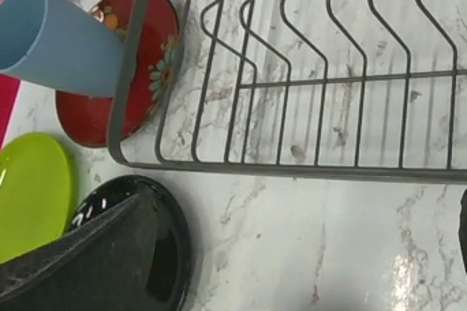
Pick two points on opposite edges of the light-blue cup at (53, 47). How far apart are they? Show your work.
Actual size ≈ 7.0 cm
Opposite edges: (43, 84), (67, 0)
Apparent size = √((67 - 43)² + (84 - 0)²) = 87 px
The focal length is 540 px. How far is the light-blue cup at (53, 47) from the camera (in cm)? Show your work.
Distance = focal length × actual size / apparent size = 540 × 7.0 / 87 = 43.4 cm
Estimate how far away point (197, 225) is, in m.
0.420
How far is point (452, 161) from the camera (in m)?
0.337
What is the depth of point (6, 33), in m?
0.443
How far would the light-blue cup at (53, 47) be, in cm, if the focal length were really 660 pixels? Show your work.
Distance = focal length × actual size / apparent size = 660 × 7.0 / 87 = 53.1 cm
